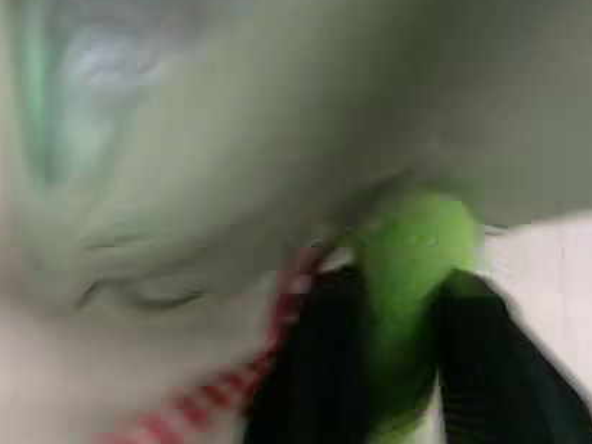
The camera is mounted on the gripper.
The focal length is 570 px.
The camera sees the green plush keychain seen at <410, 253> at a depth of 3.3 inches.
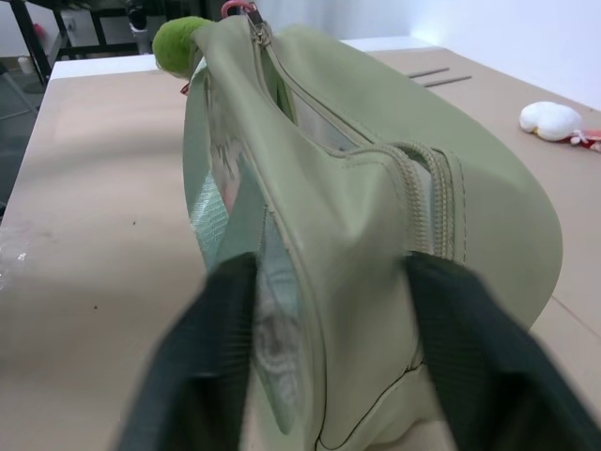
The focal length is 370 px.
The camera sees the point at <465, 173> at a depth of 4.4 inches.
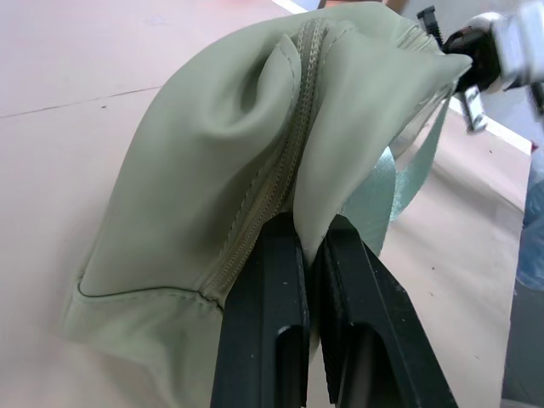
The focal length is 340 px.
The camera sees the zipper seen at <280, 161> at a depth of 3.6 inches.
